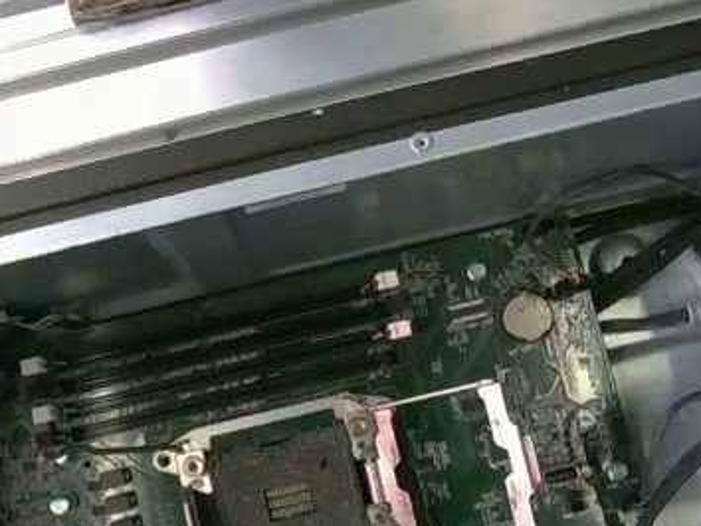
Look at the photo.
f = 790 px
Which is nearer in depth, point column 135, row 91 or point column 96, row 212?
Point column 96, row 212
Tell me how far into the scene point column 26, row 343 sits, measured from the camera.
12.6 in
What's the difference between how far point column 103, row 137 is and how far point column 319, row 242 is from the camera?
2.6 in
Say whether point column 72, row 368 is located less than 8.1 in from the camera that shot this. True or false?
False
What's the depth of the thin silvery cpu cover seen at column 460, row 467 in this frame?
12.6 in
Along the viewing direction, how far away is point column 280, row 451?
12.4 in
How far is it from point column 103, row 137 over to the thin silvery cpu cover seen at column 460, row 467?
8.5 in
